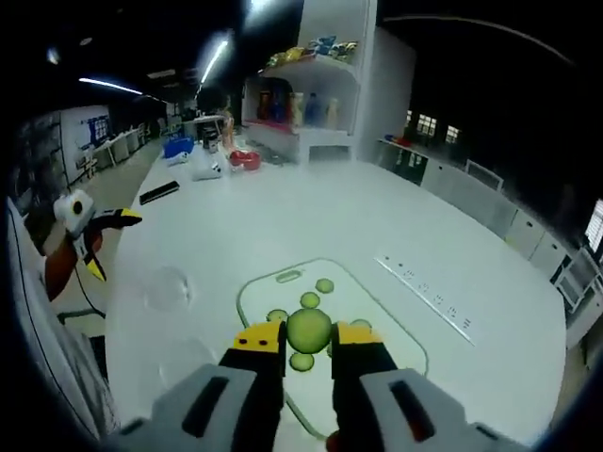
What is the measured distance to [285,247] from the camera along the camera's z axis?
410 mm

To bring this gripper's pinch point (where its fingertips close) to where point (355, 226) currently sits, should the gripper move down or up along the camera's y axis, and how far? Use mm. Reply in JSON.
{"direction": "up", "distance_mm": 56}

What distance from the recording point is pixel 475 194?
2.219 ft

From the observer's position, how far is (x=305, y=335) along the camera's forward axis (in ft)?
0.353

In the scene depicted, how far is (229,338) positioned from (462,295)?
1.487ft

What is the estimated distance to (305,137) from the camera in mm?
839

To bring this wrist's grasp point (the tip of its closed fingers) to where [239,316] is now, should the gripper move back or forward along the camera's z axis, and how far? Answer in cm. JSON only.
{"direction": "forward", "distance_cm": 13.7}

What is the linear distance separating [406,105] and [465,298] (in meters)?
3.448

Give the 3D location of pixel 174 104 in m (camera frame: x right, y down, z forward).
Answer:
(-4.203, -3.761, 4.128)

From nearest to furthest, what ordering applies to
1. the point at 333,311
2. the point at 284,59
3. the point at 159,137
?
the point at 333,311 → the point at 284,59 → the point at 159,137

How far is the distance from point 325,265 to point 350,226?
165 millimetres

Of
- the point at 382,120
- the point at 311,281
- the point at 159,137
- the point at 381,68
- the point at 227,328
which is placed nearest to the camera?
the point at 227,328

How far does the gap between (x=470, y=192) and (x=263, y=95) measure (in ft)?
4.422

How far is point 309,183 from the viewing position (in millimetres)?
712

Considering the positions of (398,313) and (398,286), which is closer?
(398,313)

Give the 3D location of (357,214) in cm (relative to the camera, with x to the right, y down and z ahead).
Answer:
(12.9, -3.5, 55.5)

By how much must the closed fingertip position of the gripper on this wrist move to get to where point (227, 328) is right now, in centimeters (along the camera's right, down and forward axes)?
(-13.4, 9.3, 11.7)

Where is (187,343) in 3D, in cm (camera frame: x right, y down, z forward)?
(-17.8, 16.7, 20.7)

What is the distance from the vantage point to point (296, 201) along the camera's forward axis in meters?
0.579

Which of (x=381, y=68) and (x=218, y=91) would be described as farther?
(x=218, y=91)

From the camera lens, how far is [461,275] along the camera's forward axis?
375mm

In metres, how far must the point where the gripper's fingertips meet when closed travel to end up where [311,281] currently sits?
0.212

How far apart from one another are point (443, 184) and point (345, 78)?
2.446ft

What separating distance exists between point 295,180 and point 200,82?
641.2 centimetres

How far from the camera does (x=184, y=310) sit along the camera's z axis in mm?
250

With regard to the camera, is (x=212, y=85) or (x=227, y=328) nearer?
(x=227, y=328)

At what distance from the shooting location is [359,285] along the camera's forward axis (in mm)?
334
